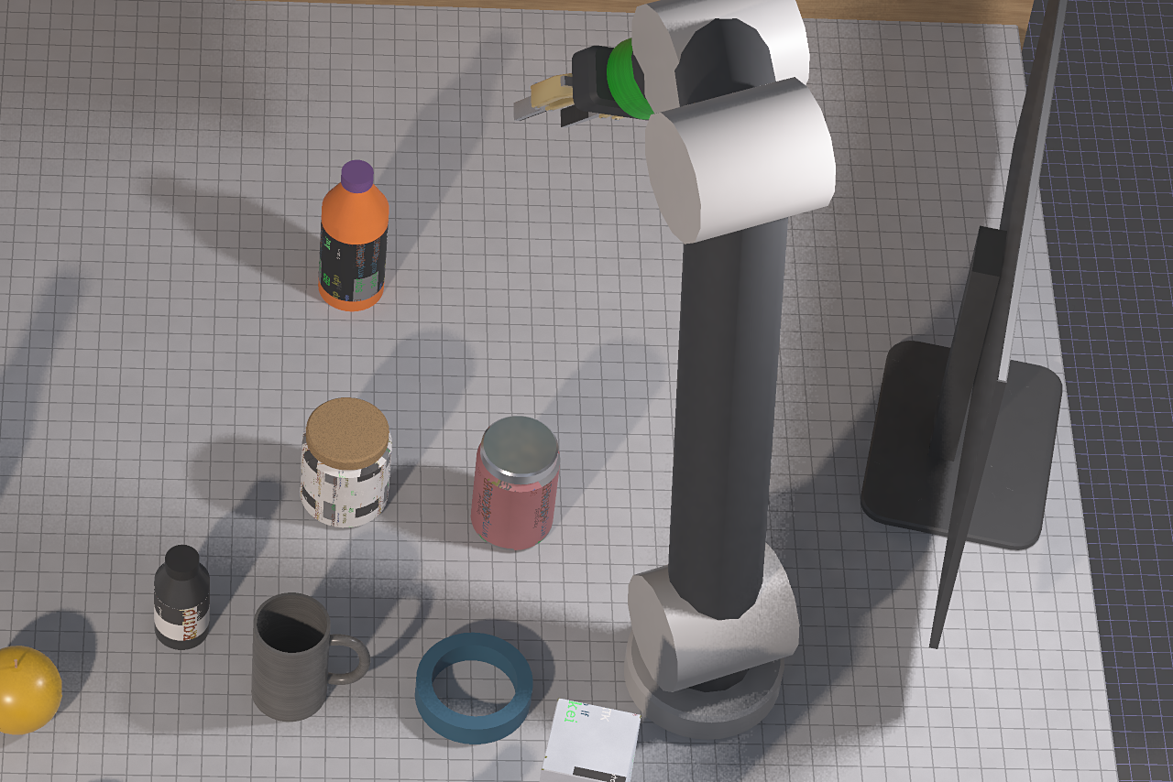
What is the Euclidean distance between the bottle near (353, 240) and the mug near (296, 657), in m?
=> 0.47 metres.
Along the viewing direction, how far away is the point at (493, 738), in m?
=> 3.64 metres.
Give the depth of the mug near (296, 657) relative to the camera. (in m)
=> 3.56 metres.
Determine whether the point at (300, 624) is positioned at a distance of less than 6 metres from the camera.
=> Yes.
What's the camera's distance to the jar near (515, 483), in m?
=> 3.69 metres.
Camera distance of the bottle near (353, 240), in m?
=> 3.85 metres.
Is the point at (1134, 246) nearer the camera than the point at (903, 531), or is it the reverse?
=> The point at (903, 531).
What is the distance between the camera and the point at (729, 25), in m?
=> 3.44 metres.
